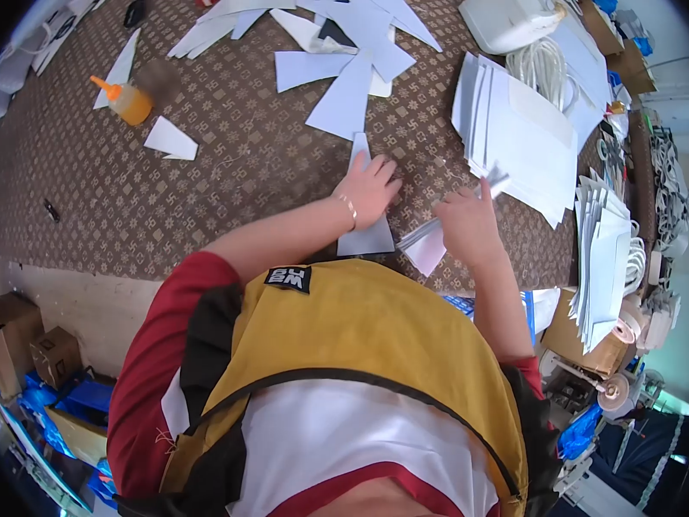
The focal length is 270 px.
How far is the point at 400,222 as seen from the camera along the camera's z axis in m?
0.510

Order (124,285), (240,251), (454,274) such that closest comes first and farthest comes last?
(240,251) → (454,274) → (124,285)

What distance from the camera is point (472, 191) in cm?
36.2

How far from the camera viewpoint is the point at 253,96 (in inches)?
16.38

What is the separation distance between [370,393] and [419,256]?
0.261 m

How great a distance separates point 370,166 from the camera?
415mm

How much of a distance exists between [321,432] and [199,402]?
3.20 inches

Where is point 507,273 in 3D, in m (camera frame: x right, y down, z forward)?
(0.212, 0.021, 0.297)

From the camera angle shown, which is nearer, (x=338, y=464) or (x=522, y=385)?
(x=338, y=464)

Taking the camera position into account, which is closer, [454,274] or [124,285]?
[454,274]

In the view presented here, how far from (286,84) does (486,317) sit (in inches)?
20.50

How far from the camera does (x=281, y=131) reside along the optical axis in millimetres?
439

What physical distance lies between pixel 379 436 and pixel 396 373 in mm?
49

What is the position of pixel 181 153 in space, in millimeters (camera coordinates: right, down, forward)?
(-312, -198, 406)

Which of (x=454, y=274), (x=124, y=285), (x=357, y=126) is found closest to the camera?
(x=357, y=126)

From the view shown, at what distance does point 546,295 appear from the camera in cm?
145.8

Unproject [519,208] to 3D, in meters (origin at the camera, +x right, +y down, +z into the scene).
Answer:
(0.450, -0.127, 0.566)

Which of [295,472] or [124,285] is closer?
[295,472]

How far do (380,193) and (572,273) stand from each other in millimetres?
798

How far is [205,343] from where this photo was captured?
16.1cm

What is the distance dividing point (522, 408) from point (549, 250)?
64.8 centimetres

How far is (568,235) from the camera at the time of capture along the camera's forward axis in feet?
2.144

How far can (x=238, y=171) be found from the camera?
439 millimetres
